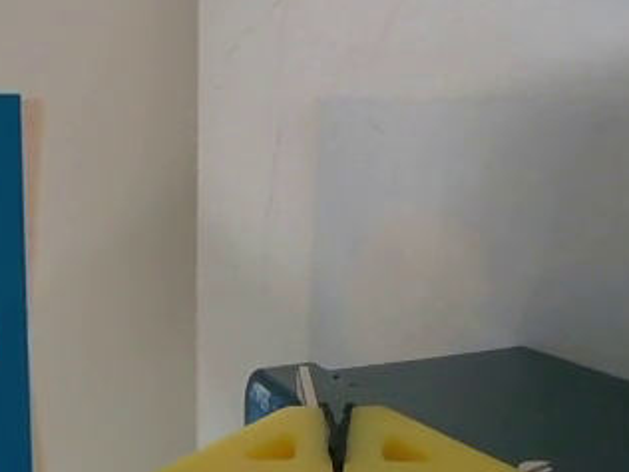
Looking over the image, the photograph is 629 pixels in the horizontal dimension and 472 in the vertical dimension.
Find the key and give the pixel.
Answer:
(305, 385)

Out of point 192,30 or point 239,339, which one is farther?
point 192,30

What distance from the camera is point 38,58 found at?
0.620 meters

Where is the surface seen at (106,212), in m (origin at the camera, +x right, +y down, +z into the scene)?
(-0.175, -0.021, 0.662)

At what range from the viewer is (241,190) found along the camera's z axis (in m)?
0.480

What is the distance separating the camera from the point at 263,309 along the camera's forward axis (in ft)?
1.474

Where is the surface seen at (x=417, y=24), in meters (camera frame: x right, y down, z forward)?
(0.035, -0.072, 0.260)

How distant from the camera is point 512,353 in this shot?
8.11 inches

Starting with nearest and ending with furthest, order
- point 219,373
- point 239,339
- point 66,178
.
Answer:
point 239,339
point 219,373
point 66,178

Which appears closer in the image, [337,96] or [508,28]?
[508,28]

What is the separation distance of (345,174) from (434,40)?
0.296 feet

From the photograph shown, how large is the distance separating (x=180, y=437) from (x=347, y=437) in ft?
2.207

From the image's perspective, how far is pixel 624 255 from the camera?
175 mm

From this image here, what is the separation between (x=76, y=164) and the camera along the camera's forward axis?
646 millimetres

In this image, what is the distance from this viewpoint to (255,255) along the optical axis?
458mm

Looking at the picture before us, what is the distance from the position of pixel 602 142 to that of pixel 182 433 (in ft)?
2.001

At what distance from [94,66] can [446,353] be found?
0.476m

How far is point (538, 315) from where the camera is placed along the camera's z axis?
207mm
